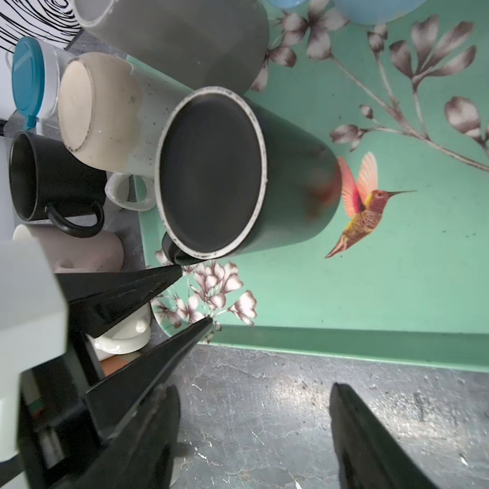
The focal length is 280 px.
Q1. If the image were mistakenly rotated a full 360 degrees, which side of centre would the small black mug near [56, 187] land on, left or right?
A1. left

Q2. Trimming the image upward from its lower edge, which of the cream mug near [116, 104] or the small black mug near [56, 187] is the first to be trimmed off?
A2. the small black mug

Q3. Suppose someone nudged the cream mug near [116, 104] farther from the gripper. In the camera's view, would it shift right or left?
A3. left

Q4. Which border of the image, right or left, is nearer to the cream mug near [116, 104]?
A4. left

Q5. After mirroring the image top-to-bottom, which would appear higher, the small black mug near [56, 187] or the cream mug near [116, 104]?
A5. the small black mug

